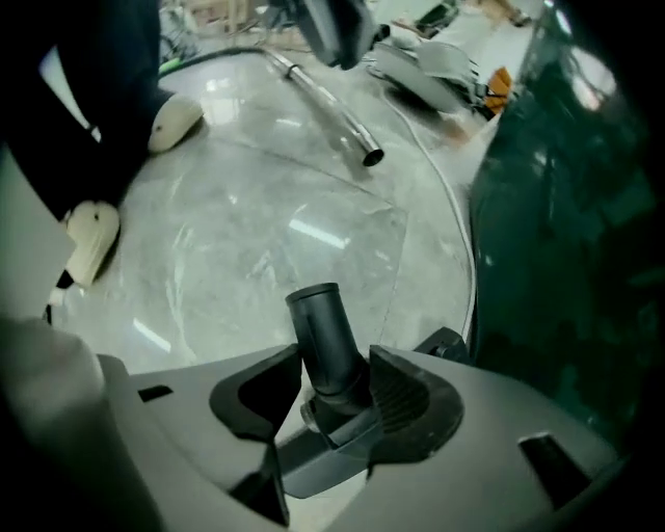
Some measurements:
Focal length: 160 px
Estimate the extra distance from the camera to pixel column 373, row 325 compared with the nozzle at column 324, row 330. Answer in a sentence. I'd say 2 in.
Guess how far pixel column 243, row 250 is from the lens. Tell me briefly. Close to 6 in.
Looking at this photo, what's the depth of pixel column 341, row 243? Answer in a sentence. Its depth is about 6 in.
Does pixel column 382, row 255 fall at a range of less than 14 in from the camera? Yes.
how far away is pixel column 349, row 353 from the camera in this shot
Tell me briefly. Roughly 4 in from the viewpoint.
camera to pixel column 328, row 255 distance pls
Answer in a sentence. Its depth is about 6 in.
